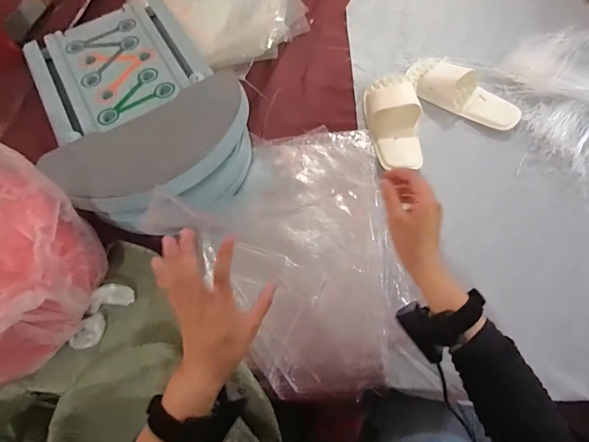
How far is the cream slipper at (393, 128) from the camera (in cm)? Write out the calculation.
Opposite edges: (391, 75), (393, 169)
Physical size across the view ≈ 17.8 cm
Size in the image = sqrt((393 - 391)^2 + (169 - 75)^2) = 94 px
Focal length ≈ 370 px
Distance = focal length * physical size / size in the image = 370 * 17.8 / 94 = 70.1 cm
